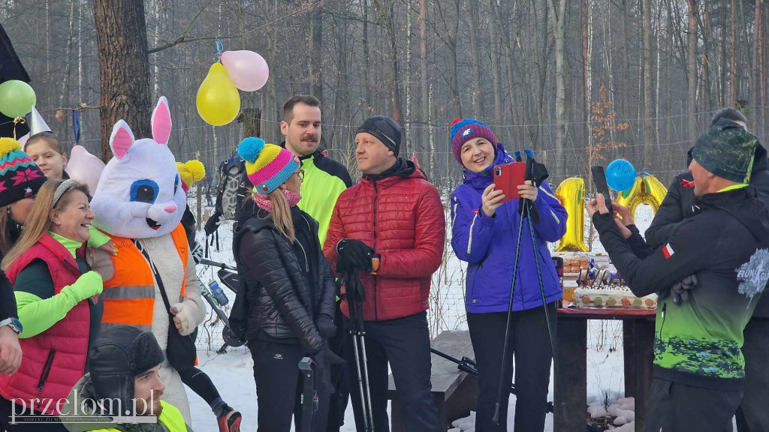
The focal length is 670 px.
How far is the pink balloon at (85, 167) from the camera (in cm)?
355.1
